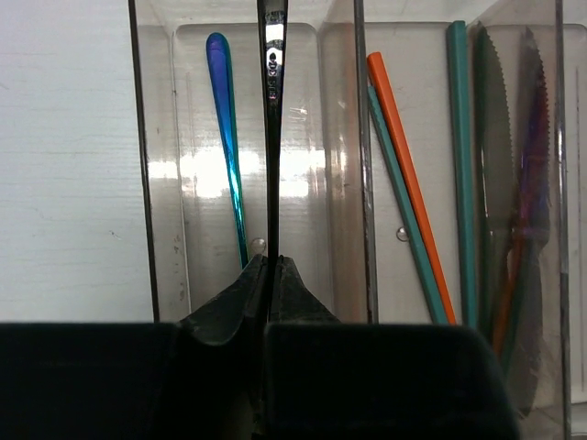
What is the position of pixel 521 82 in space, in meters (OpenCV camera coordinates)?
(0.128, -0.077, 0.193)

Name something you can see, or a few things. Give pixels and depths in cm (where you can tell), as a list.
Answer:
- thin dark shiny utensil handle [273, 111]
- orange chopstick [408, 182]: 19.1 cm
- blue utensil [227, 127]: 17.9 cm

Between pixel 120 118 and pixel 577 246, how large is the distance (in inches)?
10.27

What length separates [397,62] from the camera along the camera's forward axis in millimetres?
190

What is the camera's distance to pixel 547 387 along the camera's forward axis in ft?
0.665

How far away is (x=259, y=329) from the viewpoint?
0.081 meters

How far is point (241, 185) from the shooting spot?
184 mm

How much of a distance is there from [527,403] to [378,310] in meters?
0.104

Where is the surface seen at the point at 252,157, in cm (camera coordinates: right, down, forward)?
(-1.7, -3.4, 18.4)

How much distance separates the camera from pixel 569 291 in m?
0.207

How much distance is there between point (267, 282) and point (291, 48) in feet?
0.427

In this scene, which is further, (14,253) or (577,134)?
(577,134)

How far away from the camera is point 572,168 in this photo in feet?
0.671

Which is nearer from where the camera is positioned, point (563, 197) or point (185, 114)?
point (185, 114)

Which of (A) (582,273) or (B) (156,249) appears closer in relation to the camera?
(B) (156,249)

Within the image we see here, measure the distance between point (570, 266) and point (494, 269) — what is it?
0.051 m

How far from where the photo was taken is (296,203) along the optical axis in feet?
0.616

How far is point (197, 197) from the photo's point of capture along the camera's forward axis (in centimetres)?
18.2
